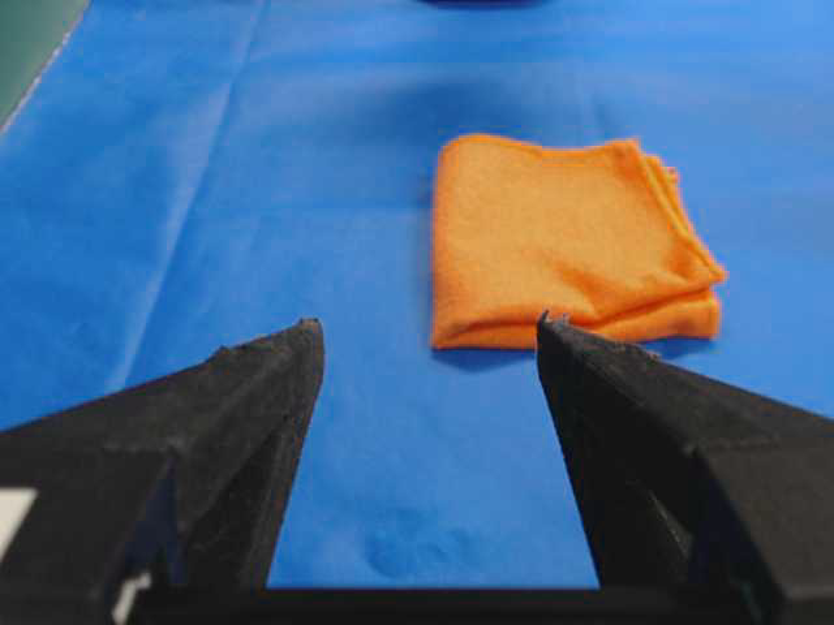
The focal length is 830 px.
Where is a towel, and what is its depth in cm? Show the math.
Location: (567, 242)
Edges: (433, 242), (700, 242)
Apparent size = 700 - 433 = 267 px
Actual size ≈ 14.2 cm
Depth = focal length × actual size / apparent size = 830 × 14.2 / 267 = 44.1 cm
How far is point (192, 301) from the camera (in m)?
0.472
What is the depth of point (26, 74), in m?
0.685
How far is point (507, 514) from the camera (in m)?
0.361
